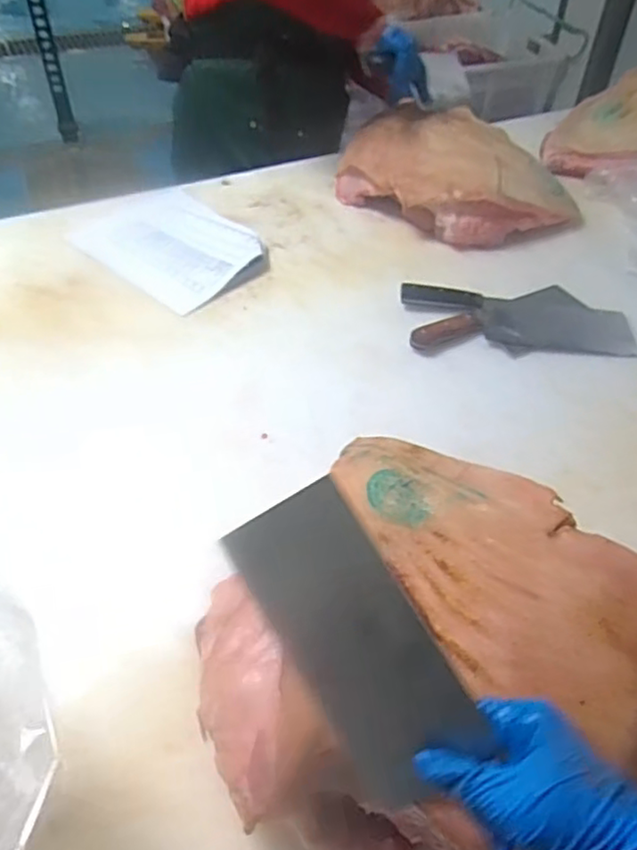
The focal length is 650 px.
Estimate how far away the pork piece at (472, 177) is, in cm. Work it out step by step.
Edges: (353, 135), (579, 224)
Physical size ≈ 43.5 cm
Apparent size = √((579 − 353)² + (224 − 135)²) = 243 px
Depth = focal length × physical size / apparent size = 650 × 43.5 / 243 = 116.4 cm
